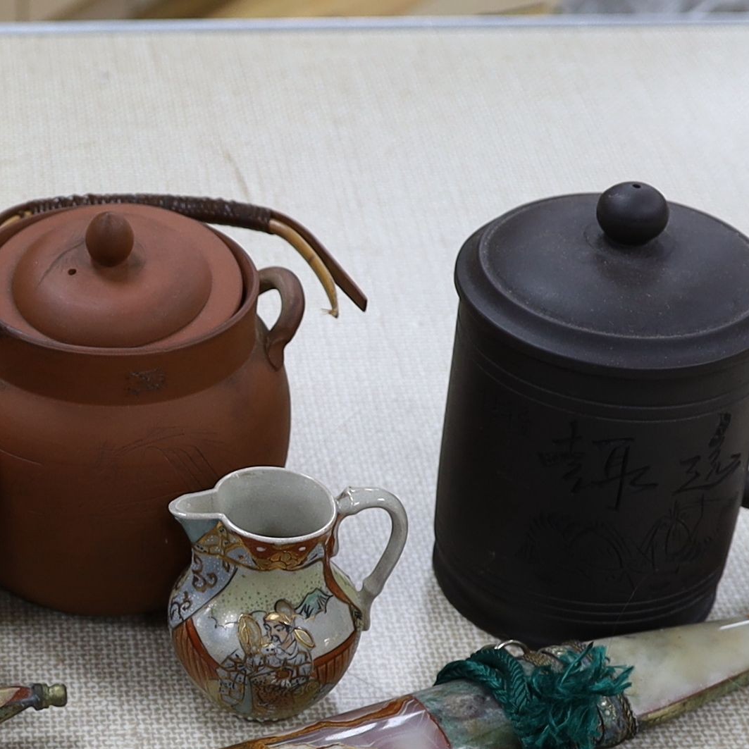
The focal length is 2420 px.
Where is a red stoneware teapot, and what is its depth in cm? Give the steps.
Position in the image: (112, 380)
Edges: (20, 592), (188, 201)
Apparent size = sqrt((188 - 20)^2 + (592 - 201)^2) = 426 px
Physical size: about 12.9 cm
Distance = focal length * physical size / apparent size = 2420 * 12.9 / 426 = 73.3 cm
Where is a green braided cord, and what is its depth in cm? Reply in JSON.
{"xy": [578, 734], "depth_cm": 70.8}
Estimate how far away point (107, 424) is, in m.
0.725
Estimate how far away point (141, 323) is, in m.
0.720
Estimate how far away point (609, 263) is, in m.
0.694
